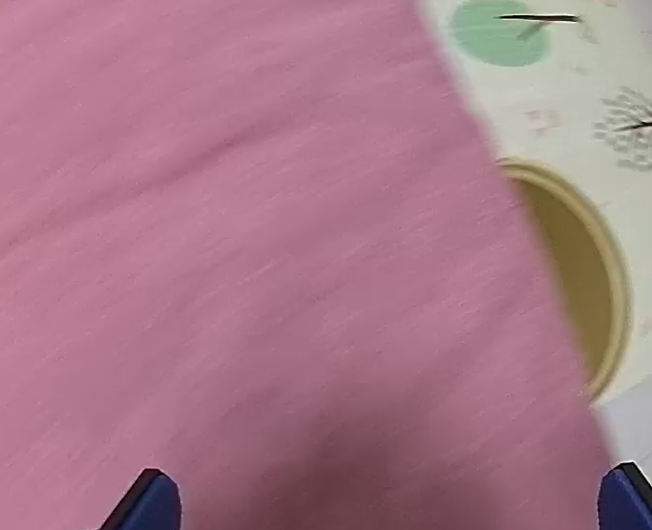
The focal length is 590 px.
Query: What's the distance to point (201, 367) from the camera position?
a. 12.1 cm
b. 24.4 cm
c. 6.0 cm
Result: b.
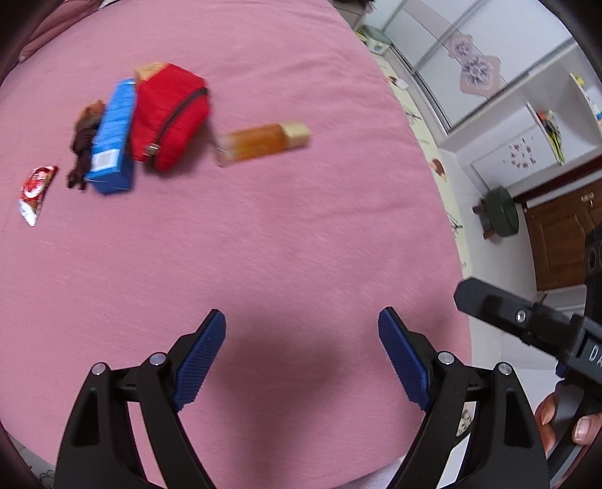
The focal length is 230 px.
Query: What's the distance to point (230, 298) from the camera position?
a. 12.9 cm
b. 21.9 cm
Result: b.
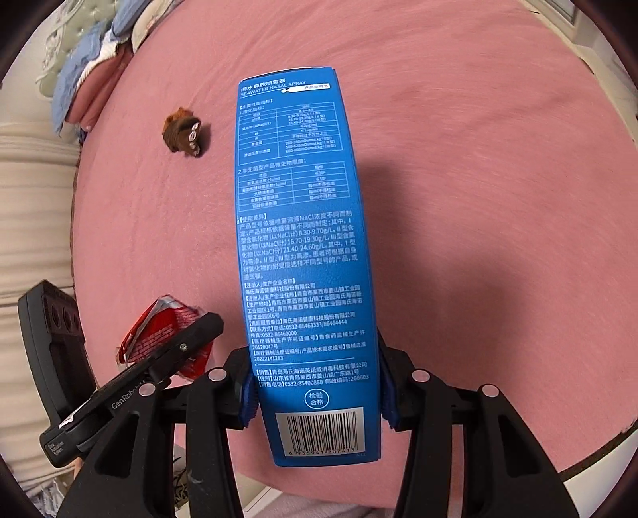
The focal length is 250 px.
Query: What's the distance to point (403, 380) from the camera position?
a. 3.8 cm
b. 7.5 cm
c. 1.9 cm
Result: b.
